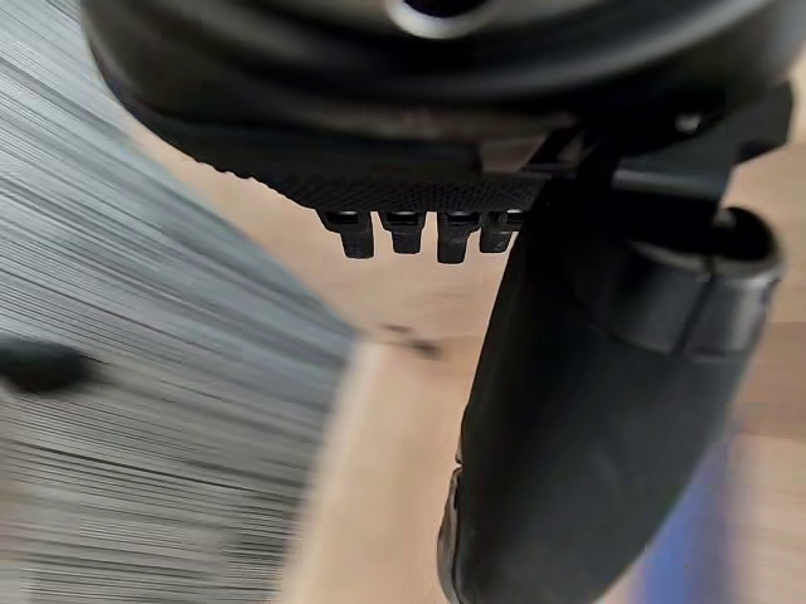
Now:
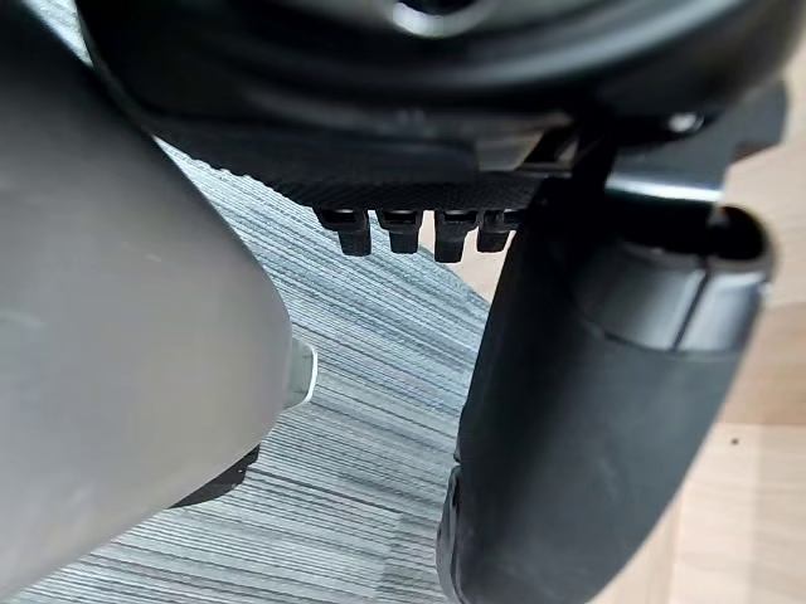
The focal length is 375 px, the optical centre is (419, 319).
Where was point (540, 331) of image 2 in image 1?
on the gripper
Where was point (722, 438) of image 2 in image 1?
hidden
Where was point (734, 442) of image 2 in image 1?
hidden
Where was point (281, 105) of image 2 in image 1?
on the gripper
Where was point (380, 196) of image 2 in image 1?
on the gripper
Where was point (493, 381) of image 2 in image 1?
on the gripper
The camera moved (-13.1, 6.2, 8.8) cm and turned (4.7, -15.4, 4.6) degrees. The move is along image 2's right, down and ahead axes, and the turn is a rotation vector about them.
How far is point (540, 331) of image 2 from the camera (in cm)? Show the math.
Same point in image 1: it moves with the camera, so can't triangulate
Depth: about 5.2 cm
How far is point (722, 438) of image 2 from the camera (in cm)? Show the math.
Same point in image 1: hidden, so can't triangulate
Depth: about 62.0 cm
